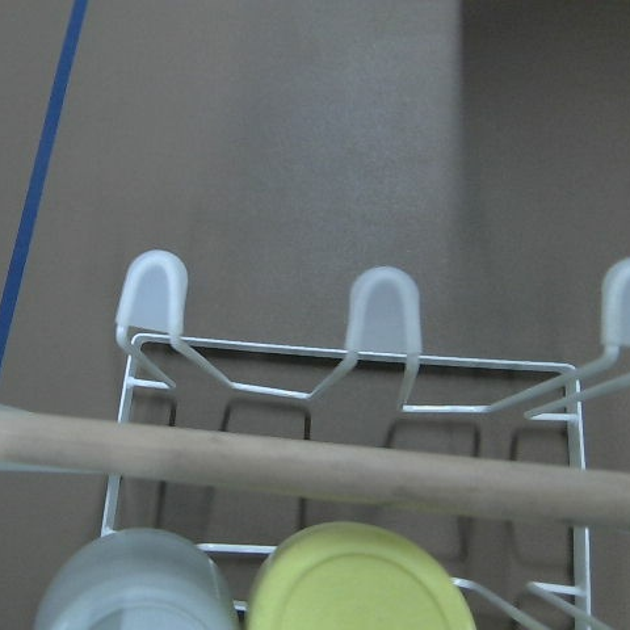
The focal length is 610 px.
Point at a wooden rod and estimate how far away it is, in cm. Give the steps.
Location: (326, 471)
Edges: (297, 495), (302, 441)
Span in pixels = √((302 - 297)² + (495 - 441)²) = 54 px
Real span ≈ 1.3 cm
Distance = focal length · real span / span in pixels = 610 · 1.3 / 54 = 14.7 cm
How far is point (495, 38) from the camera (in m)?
0.368
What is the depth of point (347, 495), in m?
0.144
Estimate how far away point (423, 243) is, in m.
0.338
